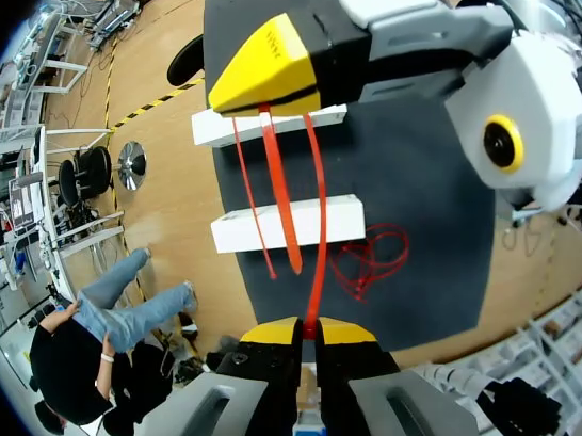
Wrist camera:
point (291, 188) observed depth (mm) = 488
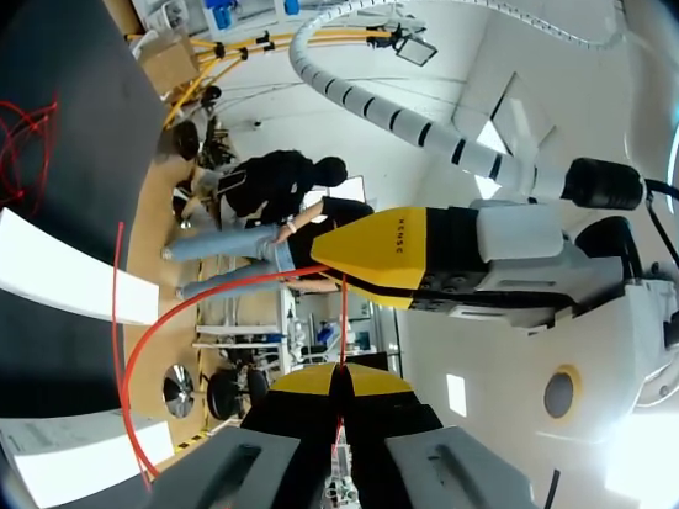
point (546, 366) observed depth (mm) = 1379
